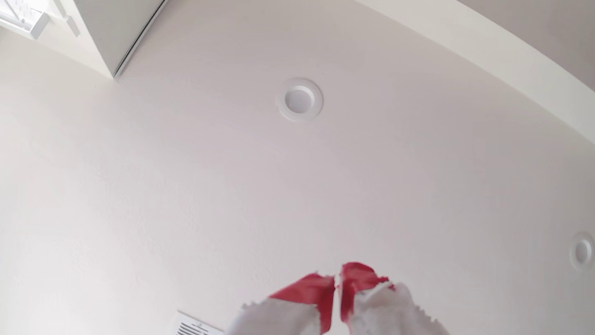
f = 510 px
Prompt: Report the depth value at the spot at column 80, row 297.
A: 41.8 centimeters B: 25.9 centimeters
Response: A

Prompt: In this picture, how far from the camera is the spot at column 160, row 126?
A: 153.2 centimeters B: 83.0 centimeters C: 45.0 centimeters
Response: C

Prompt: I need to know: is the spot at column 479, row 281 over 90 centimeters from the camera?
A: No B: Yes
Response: A

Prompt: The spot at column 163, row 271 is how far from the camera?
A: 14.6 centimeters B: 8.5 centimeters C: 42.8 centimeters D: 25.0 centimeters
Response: C

